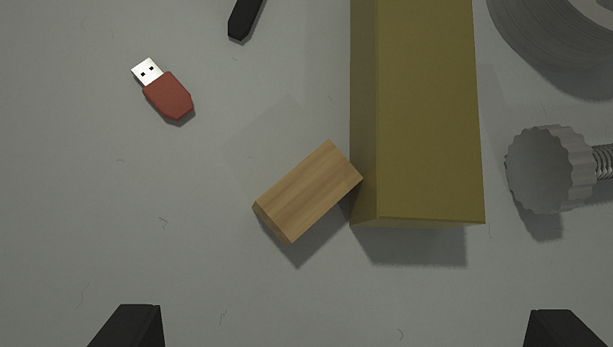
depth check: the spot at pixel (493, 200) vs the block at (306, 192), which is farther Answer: spot at pixel (493, 200)
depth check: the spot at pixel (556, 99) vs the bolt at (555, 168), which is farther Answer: spot at pixel (556, 99)
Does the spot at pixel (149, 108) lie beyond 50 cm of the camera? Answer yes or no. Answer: No.
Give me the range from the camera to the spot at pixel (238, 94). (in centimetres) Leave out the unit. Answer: 23
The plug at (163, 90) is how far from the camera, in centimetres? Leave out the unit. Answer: 21
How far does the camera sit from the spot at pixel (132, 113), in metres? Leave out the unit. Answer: 0.21
